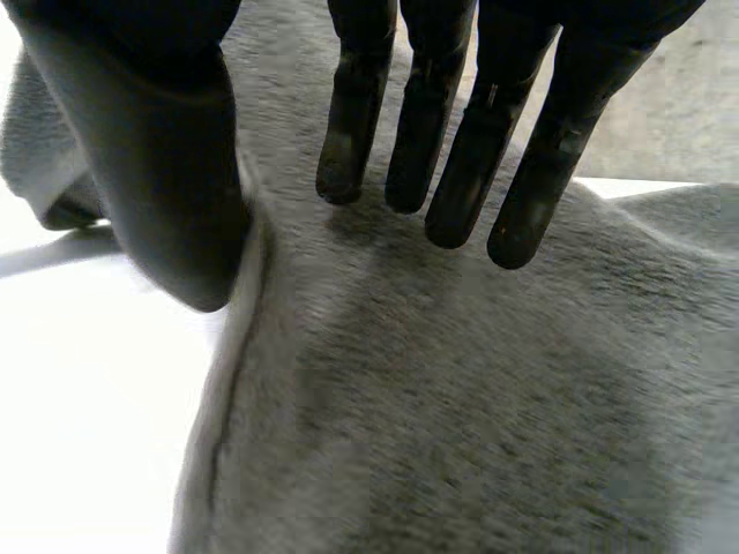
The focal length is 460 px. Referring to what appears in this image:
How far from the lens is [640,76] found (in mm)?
583

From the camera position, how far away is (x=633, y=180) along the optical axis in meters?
0.62

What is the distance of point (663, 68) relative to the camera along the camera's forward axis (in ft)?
1.87

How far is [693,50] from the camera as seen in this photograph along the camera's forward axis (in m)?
0.55

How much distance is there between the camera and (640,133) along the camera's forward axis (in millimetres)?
602

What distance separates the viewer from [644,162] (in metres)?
0.61

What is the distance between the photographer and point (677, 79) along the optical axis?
566mm

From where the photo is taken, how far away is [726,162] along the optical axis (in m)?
0.56
